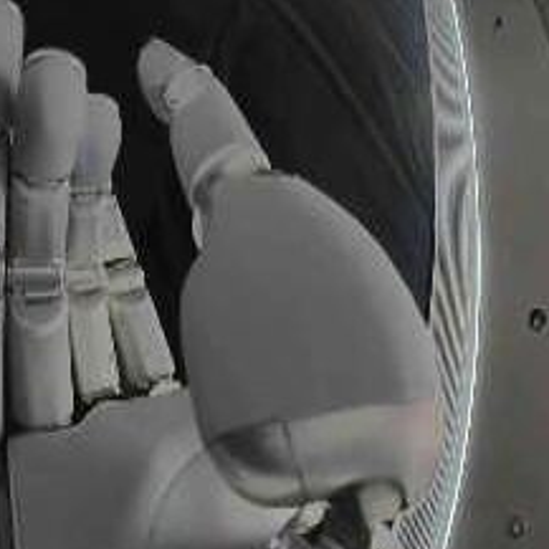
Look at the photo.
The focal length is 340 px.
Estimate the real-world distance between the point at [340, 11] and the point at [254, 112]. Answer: 23.9 inches
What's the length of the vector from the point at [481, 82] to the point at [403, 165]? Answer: 32.5 inches
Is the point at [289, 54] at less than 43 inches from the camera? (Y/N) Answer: Y
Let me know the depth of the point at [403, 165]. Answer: 49.2 inches
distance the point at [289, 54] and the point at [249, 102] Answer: 8.6 inches
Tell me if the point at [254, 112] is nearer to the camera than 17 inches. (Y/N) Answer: N
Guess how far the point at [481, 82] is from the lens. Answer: 61.3 inches
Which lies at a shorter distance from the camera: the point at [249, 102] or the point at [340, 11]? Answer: the point at [249, 102]
